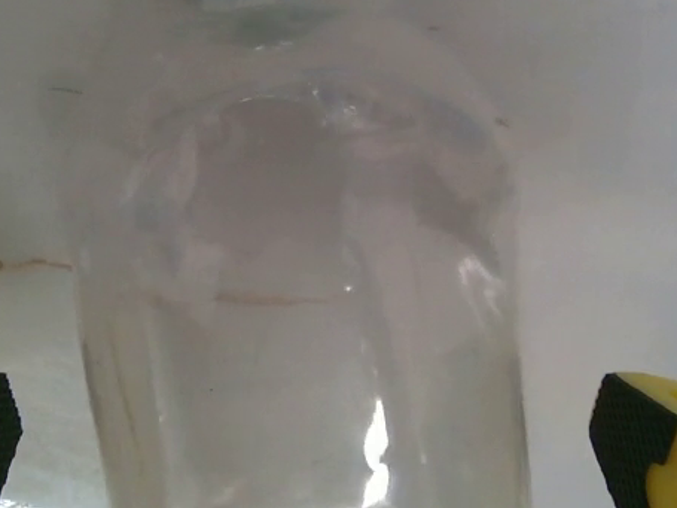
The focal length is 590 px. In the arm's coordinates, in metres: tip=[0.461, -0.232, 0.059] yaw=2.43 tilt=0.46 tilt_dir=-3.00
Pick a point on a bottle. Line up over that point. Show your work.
Bottle: pixel (292, 200)
Spot straight below the gripper: (249, 328)
Offset right in the image ≈ 0.011 m
Offset up in the image ≈ 0.028 m
Image right, in the arm's axes = (cos(yaw), sin(yaw)) = (cos(2.43), sin(2.43)) = (-0.757, 0.653)
Image up, in the arm's axes = (-sin(yaw), cos(yaw)) = (-0.653, -0.757)
Move = offset right × image right + offset up × image up = 0.011 × (-0.757, 0.653) + 0.028 × (-0.653, -0.757) = (-0.027, -0.014) m
Goal = tip + move = (0.461, -0.232) + (-0.027, -0.014) = (0.434, -0.246) m
Length of the move = √((-0.027)² + (-0.014)²) = 0.030 m
Lined up before moving (within 0.02 m)? 0.030 ≥ 0.02, so no
